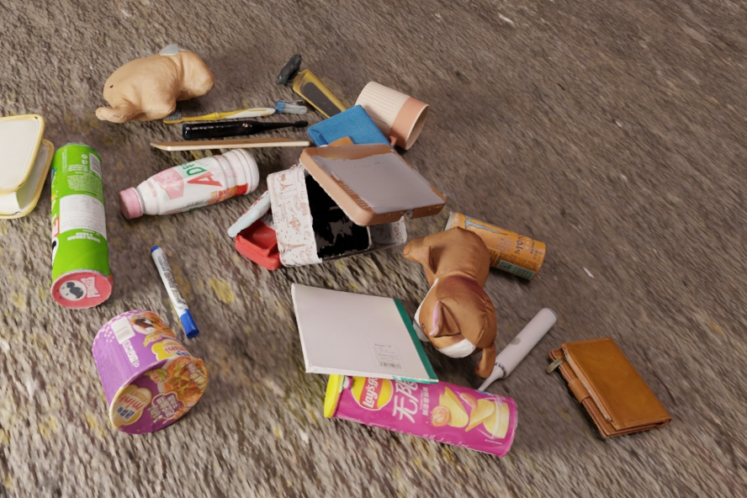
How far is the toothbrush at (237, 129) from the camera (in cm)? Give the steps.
Edges: (182, 132), (308, 124)
Real size across the view ≈ 20.4 cm
Size in pixels = √((308 − 182)² + (132 − 124)²) = 126 px
Focal length ≈ 770 px
Distance = focal length × real size / size in pixels = 770 × 20.4 / 126 = 124.7 cm
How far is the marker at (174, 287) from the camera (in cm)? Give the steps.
Edges: (154, 246), (194, 337)
Real size across the view ≈ 12.7 cm
Size in pixels = √((194 − 154)² + (337 − 246)²) = 99 px
Distance = focal length × real size / size in pixels = 770 × 12.7 / 99 = 98.8 cm
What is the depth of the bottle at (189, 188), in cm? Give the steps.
Edges: (120, 205), (258, 167)
Real size across the view ≈ 20.1 cm
Size in pixels = √((258 − 120)² + (205 − 167)²) = 143 px
Distance = focal length × real size / size in pixels = 770 × 20.1 / 143 = 108.2 cm
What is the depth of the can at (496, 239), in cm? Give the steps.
Edges: (445, 228), (543, 263)
Real size across the view ≈ 15.1 cm
Size in pixels = √((543 − 445)² + (263 − 228)²) = 104 px
Distance = focal length × real size / size in pixels = 770 × 15.1 / 104 = 111.8 cm
